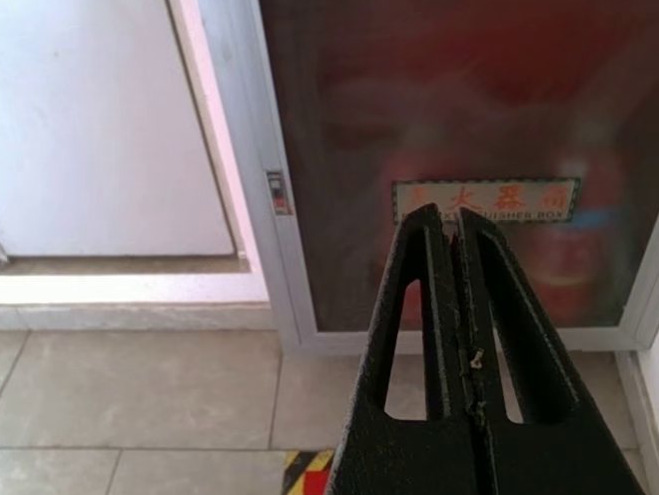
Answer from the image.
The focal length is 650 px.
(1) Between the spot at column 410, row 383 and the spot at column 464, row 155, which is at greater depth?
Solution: The spot at column 410, row 383.
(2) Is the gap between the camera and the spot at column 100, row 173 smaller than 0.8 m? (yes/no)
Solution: No.
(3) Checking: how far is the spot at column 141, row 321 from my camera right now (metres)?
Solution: 1.51 m.
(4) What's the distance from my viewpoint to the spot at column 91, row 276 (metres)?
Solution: 1.43 m.
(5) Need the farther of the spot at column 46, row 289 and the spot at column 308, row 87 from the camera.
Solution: The spot at column 46, row 289.
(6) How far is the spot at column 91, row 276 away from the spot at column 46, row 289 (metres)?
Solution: 0.12 m.
